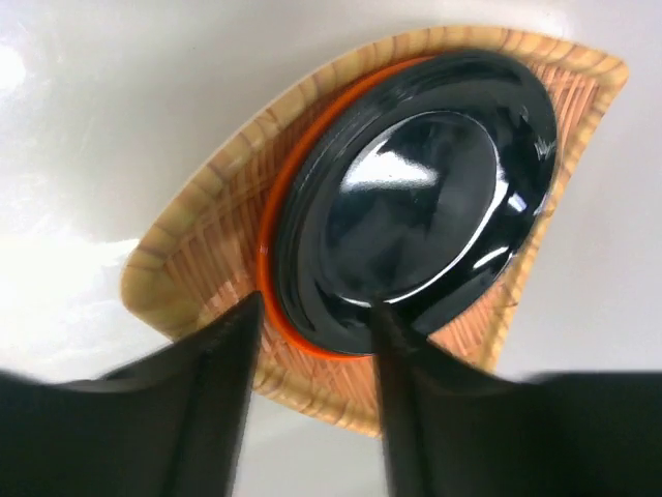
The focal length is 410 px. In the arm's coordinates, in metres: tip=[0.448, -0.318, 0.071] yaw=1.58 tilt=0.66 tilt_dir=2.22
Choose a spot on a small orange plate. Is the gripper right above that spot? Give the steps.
Small orange plate: pixel (271, 223)
Where the gripper would land: (294, 278)
Gap right in the picture ≈ -0.008 m
Gap up in the picture ≈ 0.024 m
Picture right, in the arm's axes = (cos(yaw), sin(yaw)) = (cos(1.58), sin(1.58)) = (-0.009, 1.000)
Picture up, in the arm's axes = (-sin(yaw), cos(yaw)) = (-1.000, -0.009)
Move = gap right × picture right + gap up × picture up = -0.008 × (-0.009, 1.000) + 0.024 × (-1.000, -0.009) = (-0.024, -0.008) m
Goal = tip + move = (0.448, -0.318) + (-0.024, -0.008) = (0.424, -0.326) m
Length of the move = √((-0.024)² + (-0.008)²) = 0.025 m
Lined up (within 0.02 m)? 0.025 ≥ 0.02, so no
